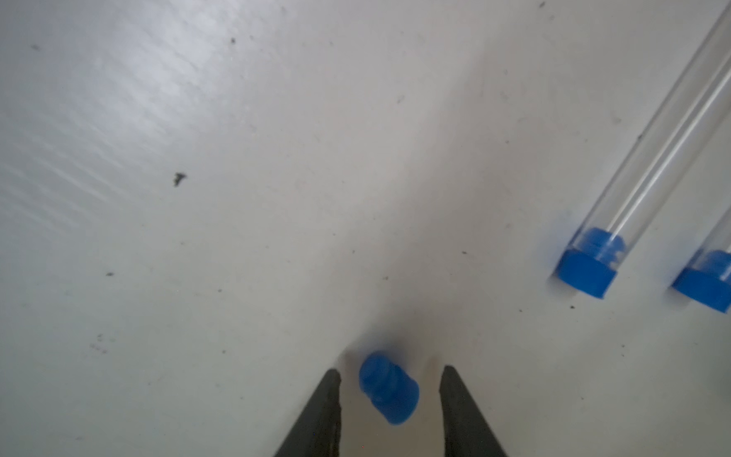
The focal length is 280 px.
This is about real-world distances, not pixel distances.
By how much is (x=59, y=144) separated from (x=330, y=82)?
0.227ft

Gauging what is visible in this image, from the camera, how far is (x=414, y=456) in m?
0.14

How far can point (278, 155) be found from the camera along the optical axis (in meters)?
0.08

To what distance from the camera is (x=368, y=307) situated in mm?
103

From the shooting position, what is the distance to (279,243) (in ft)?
0.29

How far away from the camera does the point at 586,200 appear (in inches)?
3.77

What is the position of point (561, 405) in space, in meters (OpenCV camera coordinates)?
(0.101, 0.085, 0.137)

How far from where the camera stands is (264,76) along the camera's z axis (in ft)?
0.24

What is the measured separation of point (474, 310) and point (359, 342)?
0.155 feet

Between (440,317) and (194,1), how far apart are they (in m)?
0.12

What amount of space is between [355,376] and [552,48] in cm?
12.6

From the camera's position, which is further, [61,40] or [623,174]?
[623,174]

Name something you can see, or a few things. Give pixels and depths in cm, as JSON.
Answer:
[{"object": "loose stopper", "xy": [389, 387], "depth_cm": 9.9}]

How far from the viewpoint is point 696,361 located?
13.6cm

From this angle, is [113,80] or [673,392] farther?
[673,392]

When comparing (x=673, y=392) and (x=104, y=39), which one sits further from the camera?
(x=673, y=392)

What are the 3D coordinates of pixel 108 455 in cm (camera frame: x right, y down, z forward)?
(-9.7, 8.0, 11.3)

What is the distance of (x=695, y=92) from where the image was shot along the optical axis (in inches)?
3.34
